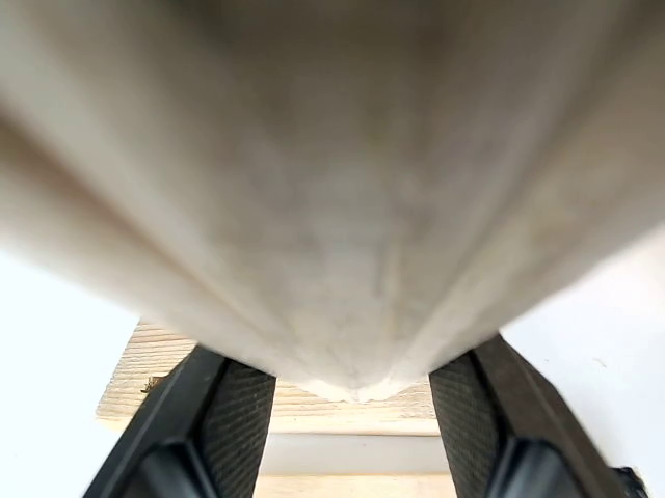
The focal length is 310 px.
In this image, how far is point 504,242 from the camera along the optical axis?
0.053 metres

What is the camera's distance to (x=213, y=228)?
0.049 m

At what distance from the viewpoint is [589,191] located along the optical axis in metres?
0.052

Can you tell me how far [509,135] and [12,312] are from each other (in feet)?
1.400

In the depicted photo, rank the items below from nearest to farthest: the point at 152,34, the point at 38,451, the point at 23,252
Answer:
the point at 152,34 < the point at 23,252 < the point at 38,451

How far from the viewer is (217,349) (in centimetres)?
6.9

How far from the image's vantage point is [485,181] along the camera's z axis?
0.045 meters

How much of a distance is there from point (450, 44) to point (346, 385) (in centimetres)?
7.4

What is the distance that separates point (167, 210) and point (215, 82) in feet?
0.065

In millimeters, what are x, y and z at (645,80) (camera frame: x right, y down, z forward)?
(42, -26, 42)

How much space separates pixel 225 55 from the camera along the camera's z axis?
37mm

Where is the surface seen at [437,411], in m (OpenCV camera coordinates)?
(0.026, 0.038, 0.084)

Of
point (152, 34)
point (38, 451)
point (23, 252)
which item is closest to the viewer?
point (152, 34)

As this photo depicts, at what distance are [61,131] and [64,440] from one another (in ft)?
0.917

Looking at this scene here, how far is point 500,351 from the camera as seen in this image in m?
0.065

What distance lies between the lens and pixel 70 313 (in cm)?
28.8

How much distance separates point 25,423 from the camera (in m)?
0.233

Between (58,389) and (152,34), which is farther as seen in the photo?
(58,389)

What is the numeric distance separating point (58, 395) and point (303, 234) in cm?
30.7

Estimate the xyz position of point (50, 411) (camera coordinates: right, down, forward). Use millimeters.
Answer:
(-221, 108, 237)

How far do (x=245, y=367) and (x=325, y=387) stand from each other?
0.025 m

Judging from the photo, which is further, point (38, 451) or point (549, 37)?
point (38, 451)

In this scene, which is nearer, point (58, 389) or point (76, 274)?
point (76, 274)
